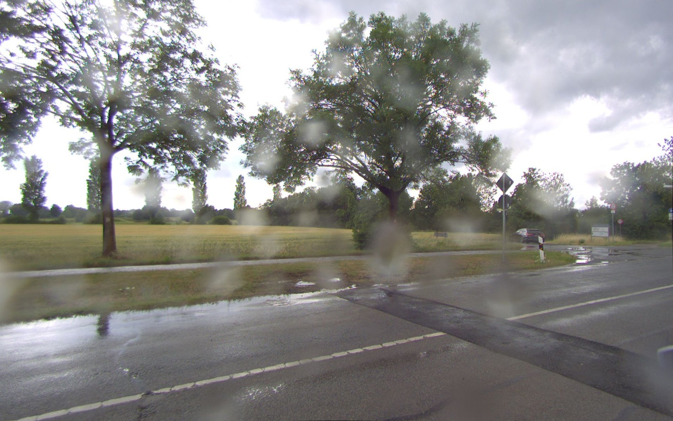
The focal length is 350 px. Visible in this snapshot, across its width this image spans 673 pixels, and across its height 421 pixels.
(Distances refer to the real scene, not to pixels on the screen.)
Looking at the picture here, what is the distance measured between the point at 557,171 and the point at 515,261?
52.2 metres

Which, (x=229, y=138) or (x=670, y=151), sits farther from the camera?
(x=670, y=151)

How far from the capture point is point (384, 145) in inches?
660

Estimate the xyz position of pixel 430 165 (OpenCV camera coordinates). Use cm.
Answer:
(618, -310, 2330)

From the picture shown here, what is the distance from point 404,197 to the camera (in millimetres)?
76609

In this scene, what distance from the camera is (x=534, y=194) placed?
52.8m

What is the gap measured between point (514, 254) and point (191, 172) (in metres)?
15.4

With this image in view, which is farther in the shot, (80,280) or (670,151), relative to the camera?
(670,151)

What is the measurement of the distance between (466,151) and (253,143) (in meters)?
11.9

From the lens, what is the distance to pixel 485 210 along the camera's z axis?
70265 millimetres

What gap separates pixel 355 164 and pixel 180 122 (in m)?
9.46

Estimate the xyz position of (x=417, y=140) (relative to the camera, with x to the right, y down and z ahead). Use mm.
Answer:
(4723, -4185, 20612)

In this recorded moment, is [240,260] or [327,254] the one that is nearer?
[240,260]

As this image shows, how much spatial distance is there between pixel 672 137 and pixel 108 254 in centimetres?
5414

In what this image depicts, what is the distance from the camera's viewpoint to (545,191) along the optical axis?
55.4 meters

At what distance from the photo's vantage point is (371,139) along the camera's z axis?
1732 centimetres

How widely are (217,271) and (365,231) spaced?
34.5 feet

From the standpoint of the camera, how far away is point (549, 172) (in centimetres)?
5702

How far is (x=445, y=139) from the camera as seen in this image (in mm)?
20178

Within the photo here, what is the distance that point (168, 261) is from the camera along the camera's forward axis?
12895 mm

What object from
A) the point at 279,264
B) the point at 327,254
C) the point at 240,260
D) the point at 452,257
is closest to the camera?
the point at 279,264

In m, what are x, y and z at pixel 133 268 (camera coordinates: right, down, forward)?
(-6.05, 1.56, 10.15)

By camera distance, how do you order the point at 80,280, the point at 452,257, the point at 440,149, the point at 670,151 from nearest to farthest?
the point at 80,280 → the point at 452,257 → the point at 440,149 → the point at 670,151
